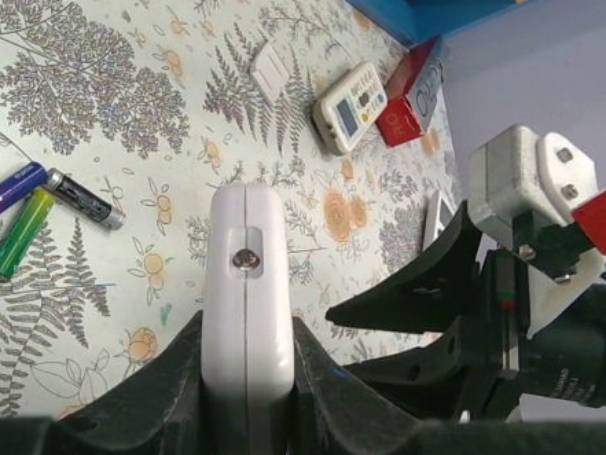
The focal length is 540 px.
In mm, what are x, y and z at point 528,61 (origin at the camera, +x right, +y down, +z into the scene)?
(312, -230, 790)

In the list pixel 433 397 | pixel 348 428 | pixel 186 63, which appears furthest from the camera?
pixel 186 63

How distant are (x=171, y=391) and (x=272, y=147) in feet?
1.077

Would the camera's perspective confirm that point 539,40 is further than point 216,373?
Yes

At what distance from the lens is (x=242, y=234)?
11.1 centimetres

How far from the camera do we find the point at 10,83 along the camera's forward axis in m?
0.234

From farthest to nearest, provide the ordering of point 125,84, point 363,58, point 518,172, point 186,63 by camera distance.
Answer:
point 363,58
point 186,63
point 125,84
point 518,172

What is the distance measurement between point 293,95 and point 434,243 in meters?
0.205

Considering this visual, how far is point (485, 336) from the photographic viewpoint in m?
0.231

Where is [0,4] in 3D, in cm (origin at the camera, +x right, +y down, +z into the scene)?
(-13.8, -10.2, 23.9)

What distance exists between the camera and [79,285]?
241 mm

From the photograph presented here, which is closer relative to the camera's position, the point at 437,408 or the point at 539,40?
the point at 437,408

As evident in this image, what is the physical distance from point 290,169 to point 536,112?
1.662ft

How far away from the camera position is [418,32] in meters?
0.711

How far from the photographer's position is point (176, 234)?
301 millimetres

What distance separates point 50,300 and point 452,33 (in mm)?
613

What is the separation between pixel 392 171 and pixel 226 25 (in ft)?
0.856

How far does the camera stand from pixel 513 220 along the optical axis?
0.202m

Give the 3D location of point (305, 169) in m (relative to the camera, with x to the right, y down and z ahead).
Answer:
(0.001, -0.045, 0.435)

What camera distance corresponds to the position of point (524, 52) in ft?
2.604

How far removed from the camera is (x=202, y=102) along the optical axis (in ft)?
1.136

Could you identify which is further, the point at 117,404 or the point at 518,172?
the point at 518,172

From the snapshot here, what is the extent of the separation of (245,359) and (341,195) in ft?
1.273
